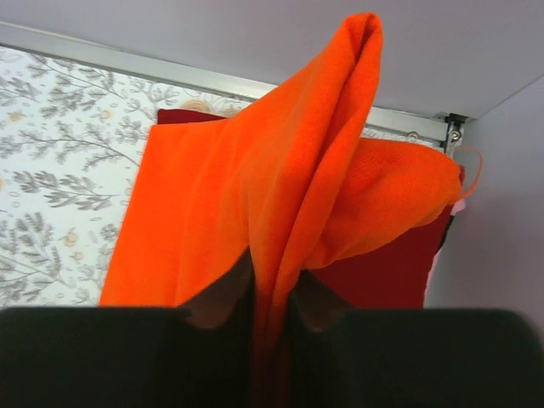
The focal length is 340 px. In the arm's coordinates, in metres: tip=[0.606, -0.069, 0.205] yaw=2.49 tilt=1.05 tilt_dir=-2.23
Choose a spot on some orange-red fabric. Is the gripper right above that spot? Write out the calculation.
Orange-red fabric: pixel (280, 178)
Going straight down, the gripper lands at: (269, 250)
Error right in the picture: about 0.004 m
Error up in the picture: about 0.018 m
Picture right, in the arm's axes = (cos(yaw), sin(yaw)) = (cos(2.49), sin(2.49)) = (-0.795, 0.606)
Picture up, in the arm's axes = (-sin(yaw), cos(yaw)) = (-0.606, -0.795)
Move = error right * picture right + error up * picture up = 0.004 * (-0.795, 0.606) + 0.018 * (-0.606, -0.795) = (-0.014, -0.012) m
Target = tip + move = (0.606, -0.069) + (-0.014, -0.012) = (0.592, -0.081) m
Length of the move = sqrt((-0.014)^2 + (-0.012)^2) = 0.018 m
Lined up (within 0.02 m)? 0.018 < 0.02, so yes
